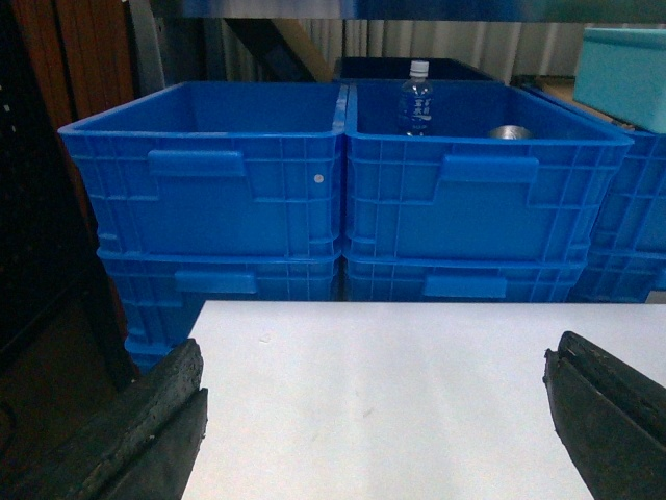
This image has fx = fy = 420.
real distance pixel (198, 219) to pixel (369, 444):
316mm
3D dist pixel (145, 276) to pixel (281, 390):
255mm
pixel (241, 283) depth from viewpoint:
534mm
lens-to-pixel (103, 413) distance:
76mm
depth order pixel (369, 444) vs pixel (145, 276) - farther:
pixel (145, 276)
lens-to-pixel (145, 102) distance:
603mm
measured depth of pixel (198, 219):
501mm
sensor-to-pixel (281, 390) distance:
418mm
